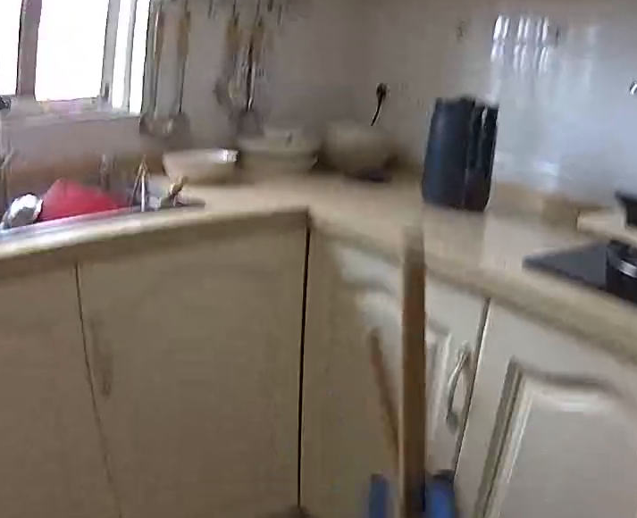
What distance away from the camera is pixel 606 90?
110.6 centimetres

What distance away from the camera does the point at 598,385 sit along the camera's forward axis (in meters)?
0.614

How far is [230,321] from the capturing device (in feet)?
3.227

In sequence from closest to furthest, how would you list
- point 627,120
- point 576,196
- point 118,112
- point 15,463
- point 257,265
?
1. point 15,463
2. point 257,265
3. point 627,120
4. point 576,196
5. point 118,112

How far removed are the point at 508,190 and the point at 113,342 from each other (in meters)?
0.992

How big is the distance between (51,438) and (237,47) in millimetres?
1100

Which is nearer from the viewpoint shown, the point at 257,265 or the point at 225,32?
the point at 257,265

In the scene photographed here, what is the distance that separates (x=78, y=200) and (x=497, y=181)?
1003 millimetres

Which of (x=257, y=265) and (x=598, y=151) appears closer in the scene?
(x=257, y=265)

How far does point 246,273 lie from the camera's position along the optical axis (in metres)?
0.978

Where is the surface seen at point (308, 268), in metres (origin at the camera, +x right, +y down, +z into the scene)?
(-0.019, 0.018, 1.055)

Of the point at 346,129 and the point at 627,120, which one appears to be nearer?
the point at 627,120

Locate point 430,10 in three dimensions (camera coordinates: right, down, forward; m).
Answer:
(0.293, -0.732, 1.461)

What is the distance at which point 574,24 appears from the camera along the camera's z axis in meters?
1.134

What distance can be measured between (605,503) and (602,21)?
1.044 meters

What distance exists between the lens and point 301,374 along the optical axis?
112.7 cm

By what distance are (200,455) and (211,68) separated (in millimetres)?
989

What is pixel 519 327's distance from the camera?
699mm

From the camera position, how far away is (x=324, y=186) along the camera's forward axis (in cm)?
127.0

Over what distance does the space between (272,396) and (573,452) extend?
624 millimetres

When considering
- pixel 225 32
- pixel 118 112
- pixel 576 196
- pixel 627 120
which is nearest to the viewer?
pixel 627 120

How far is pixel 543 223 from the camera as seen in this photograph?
3.509 feet

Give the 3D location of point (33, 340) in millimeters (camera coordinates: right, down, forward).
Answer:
(-439, 105, 755)
